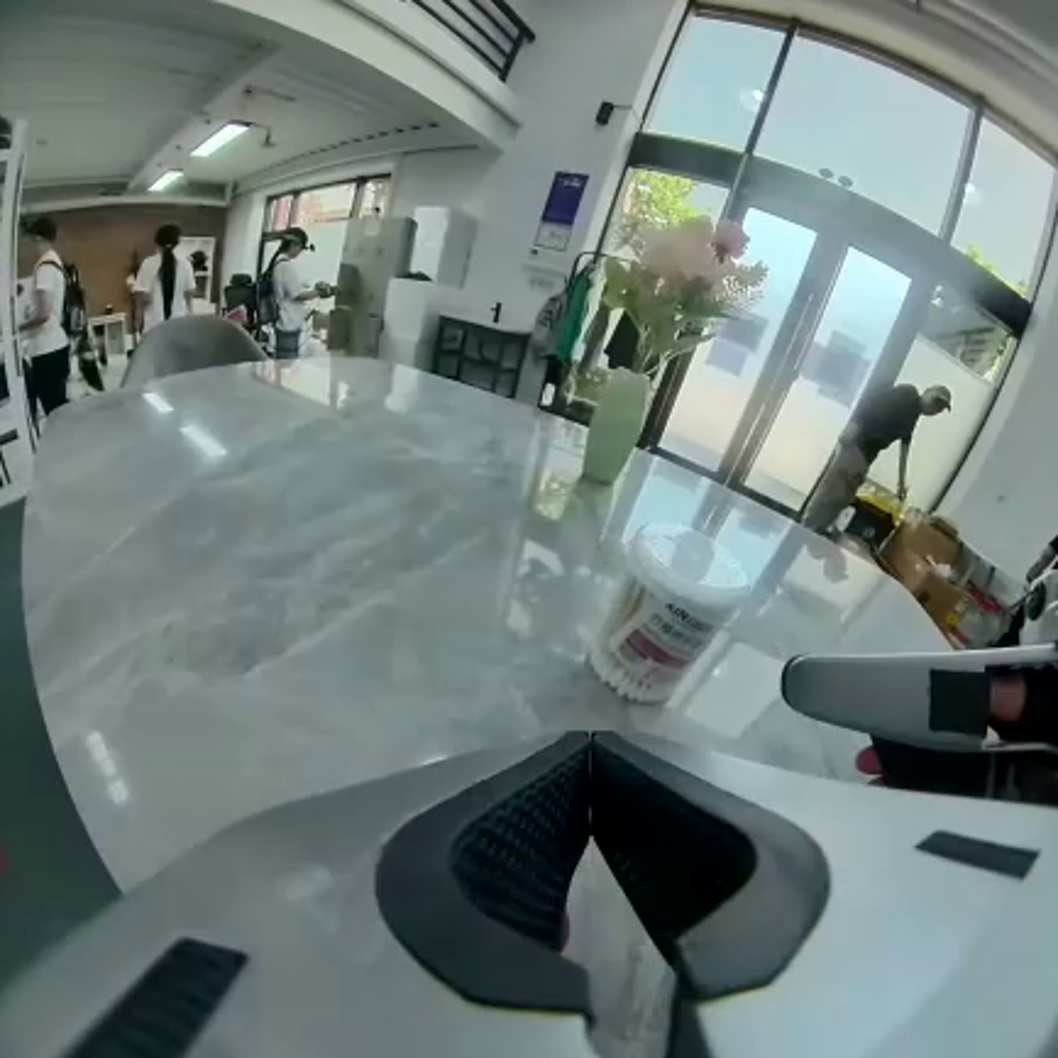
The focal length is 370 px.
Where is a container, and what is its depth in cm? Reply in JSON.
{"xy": [685, 587], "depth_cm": 14.6}
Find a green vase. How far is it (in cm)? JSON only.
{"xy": [619, 419], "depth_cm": 37.1}
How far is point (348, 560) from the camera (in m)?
0.192
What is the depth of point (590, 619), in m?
0.217
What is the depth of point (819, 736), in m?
0.184
